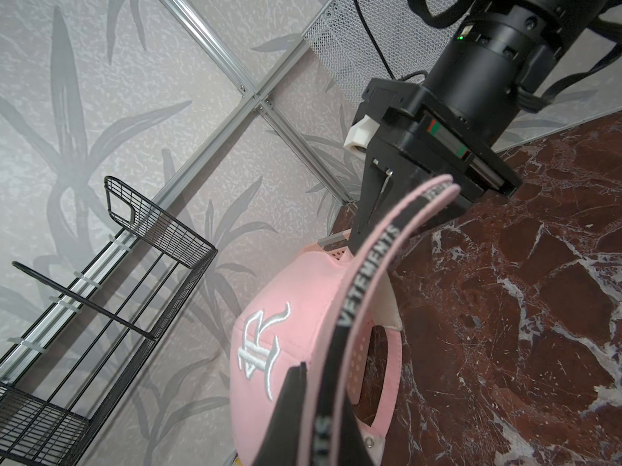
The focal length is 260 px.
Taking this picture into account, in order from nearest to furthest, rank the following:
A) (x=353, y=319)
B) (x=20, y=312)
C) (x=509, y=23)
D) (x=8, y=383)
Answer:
(x=353, y=319) → (x=509, y=23) → (x=8, y=383) → (x=20, y=312)

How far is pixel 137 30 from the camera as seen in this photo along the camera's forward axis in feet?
1.866

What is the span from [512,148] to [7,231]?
85.7 cm

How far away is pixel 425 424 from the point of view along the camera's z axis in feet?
1.066

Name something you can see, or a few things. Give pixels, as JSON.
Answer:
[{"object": "black-and-pink lettered band", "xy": [369, 278]}]

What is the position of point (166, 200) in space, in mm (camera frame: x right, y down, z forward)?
(-285, -59, 521)

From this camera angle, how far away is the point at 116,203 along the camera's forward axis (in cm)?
49.2

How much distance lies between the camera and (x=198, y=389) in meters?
0.528

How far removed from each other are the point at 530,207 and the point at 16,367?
30.08 inches

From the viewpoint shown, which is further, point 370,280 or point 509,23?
point 509,23

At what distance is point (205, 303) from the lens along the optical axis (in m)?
0.565

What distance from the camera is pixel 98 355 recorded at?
441 millimetres

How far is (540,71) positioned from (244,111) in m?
0.636

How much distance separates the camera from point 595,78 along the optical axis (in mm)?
423

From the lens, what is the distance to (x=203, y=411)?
527mm

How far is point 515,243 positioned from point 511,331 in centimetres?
12.7

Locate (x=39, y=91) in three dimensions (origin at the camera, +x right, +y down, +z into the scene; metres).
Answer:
(-0.465, -0.227, 0.453)

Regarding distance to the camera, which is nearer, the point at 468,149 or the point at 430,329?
the point at 468,149
